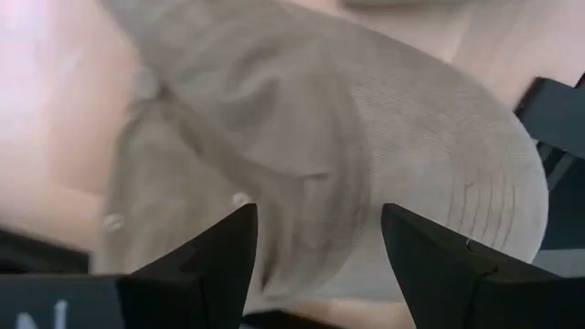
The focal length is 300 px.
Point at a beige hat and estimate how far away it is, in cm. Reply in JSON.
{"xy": [302, 118], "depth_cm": 13.1}
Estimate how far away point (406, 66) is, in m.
0.12
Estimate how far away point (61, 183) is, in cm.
17.9
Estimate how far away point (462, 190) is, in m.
0.13
